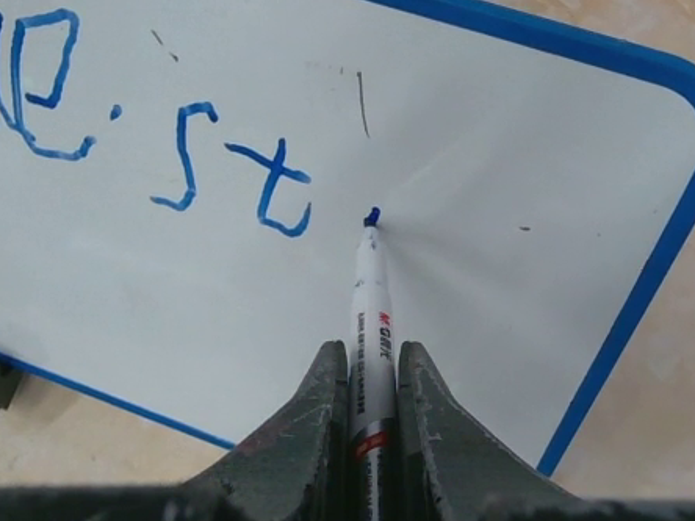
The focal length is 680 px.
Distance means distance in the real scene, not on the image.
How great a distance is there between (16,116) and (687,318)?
0.292 m

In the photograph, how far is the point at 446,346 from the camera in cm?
22.0

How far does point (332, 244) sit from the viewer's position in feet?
0.702

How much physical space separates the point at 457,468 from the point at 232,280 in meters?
0.172

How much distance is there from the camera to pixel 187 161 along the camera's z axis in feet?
0.717

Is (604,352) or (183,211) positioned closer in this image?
(604,352)

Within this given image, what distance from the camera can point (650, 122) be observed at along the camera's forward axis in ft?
0.511

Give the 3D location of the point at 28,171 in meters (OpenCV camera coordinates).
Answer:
(-0.112, -0.032, 0.248)

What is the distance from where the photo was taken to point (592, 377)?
205 millimetres

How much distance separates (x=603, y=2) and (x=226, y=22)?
0.781 ft

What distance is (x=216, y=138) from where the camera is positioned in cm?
20.9

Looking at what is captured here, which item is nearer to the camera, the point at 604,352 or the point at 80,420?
the point at 604,352

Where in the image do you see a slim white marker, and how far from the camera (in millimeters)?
(370,294), 155 millimeters

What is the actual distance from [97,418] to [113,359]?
59 mm

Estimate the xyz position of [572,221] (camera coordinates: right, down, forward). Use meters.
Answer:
(0.060, -0.011, 0.178)

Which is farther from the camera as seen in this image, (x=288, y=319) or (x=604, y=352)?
(x=288, y=319)

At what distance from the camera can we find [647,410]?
0.998 ft

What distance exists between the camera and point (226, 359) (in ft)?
0.873
